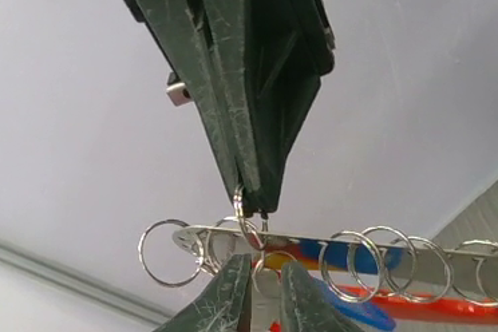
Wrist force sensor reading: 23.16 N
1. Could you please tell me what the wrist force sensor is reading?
The wrist force sensor is reading 23.16 N.
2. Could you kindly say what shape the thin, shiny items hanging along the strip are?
Round, like rings
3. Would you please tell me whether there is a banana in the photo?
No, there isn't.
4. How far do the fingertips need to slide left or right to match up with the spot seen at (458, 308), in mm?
right: 65 millimeters
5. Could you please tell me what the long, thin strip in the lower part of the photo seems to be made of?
Shiny metal
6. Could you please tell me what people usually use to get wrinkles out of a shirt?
A clothes iron
